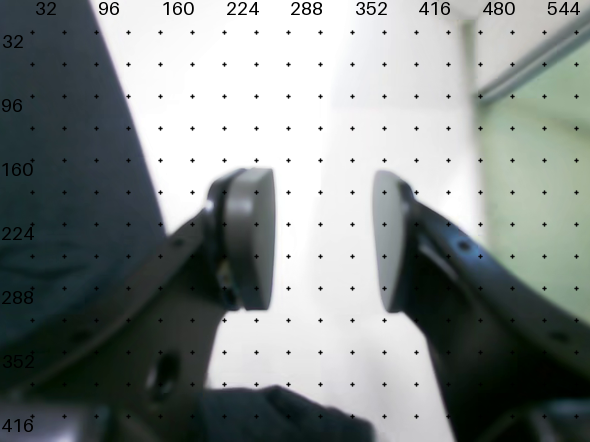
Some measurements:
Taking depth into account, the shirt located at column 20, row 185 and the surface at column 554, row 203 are 0.41 m apart.
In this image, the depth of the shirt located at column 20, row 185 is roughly 0.19 m.
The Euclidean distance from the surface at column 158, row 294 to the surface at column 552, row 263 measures 0.33 m.
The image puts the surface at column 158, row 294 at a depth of 0.07 m.
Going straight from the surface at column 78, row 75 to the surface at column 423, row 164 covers 0.25 m.
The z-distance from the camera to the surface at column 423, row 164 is 0.28 m.
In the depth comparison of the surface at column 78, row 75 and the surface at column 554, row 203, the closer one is the surface at column 78, row 75.
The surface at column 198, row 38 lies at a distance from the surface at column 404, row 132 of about 0.17 m.
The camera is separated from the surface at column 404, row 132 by 0.28 m.
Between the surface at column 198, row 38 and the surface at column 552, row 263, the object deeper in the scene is the surface at column 552, row 263.
